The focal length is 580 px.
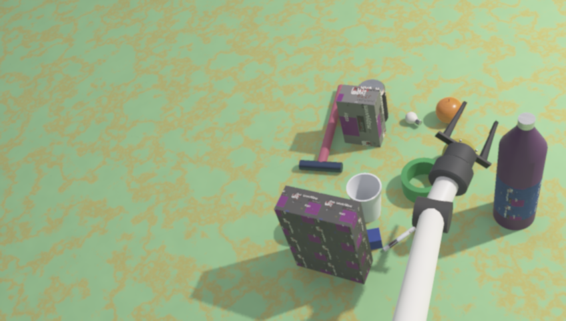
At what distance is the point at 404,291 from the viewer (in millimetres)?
783

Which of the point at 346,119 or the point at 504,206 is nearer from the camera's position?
the point at 504,206

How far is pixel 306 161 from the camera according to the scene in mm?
1489

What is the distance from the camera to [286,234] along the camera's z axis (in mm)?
1228

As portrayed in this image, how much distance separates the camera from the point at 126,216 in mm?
1543

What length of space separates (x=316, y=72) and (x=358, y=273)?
27.94 inches

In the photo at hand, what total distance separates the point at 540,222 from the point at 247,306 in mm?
668

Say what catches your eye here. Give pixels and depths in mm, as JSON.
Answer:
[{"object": "box", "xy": [362, 115], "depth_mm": 1424}, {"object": "hammer", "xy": [326, 146], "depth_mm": 1509}, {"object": "pen", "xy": [398, 239], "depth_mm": 1307}, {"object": "bottle", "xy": [519, 174], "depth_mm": 1121}]

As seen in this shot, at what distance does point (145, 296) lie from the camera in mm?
1372

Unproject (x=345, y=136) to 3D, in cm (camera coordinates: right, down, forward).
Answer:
(16.2, -6.3, 151.0)

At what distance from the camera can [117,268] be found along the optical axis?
1.442 meters

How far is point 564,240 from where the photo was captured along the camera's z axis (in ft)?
4.027

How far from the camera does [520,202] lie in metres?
1.188

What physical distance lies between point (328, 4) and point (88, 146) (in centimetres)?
89.7

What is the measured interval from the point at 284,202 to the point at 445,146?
0.454 metres

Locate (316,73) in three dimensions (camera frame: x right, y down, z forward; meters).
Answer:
(0.098, -0.260, 1.732)

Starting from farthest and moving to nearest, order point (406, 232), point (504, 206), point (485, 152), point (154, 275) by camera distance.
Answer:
point (154, 275), point (406, 232), point (504, 206), point (485, 152)

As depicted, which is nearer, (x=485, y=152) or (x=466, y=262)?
(x=485, y=152)
